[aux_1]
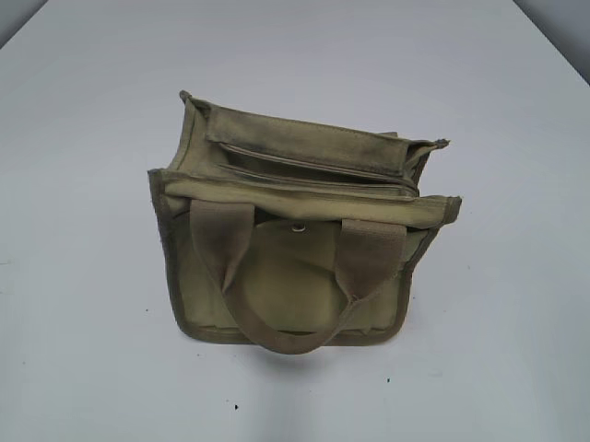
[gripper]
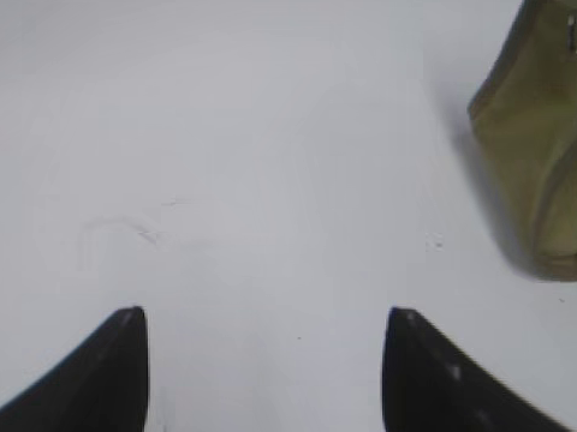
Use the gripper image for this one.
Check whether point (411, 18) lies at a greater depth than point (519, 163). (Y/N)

Y.

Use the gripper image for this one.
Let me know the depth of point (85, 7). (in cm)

65.7

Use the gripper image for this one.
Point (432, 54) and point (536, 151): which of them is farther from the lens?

point (432, 54)

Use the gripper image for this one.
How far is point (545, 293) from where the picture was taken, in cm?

41.1

